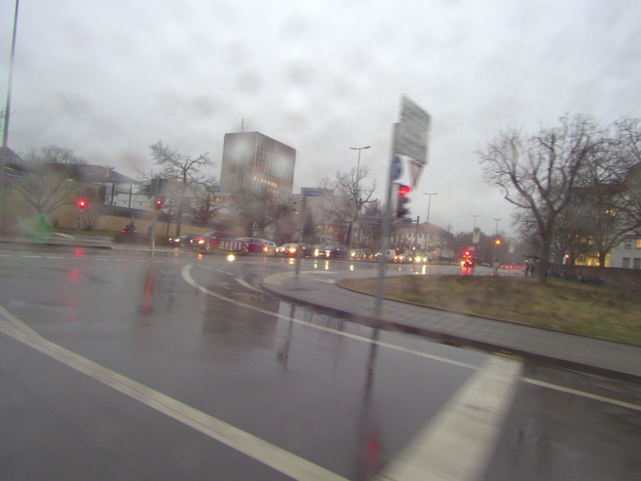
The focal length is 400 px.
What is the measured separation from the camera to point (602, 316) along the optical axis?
36.7 ft

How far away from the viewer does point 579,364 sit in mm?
6904

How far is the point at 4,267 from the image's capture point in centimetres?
919

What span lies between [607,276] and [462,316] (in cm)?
4587

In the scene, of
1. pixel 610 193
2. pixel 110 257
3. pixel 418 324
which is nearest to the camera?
pixel 418 324

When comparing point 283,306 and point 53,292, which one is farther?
point 283,306

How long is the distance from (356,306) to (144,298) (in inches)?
200

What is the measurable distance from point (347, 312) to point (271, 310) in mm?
1849

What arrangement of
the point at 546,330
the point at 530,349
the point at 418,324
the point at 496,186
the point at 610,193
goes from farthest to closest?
the point at 610,193 → the point at 496,186 → the point at 546,330 → the point at 418,324 → the point at 530,349

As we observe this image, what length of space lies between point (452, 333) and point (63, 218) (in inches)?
2128

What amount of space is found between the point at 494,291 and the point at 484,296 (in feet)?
8.01

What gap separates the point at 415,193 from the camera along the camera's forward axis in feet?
33.3

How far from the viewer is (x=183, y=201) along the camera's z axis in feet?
181

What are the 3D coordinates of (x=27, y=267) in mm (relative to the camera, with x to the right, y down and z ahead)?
(-7016, 618, 9499)

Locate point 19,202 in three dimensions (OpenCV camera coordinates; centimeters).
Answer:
(-714, -87, 946)

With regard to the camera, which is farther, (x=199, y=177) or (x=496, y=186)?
(x=199, y=177)

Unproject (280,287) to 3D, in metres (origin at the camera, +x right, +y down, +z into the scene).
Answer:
(-1.34, 1.50, 13.21)

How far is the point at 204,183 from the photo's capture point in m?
53.7

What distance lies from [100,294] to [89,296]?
37cm

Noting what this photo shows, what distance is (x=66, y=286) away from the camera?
29.2ft

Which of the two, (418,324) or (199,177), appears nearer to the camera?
(418,324)

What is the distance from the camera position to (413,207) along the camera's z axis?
10.1 meters

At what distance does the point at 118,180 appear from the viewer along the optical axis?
76.0 meters
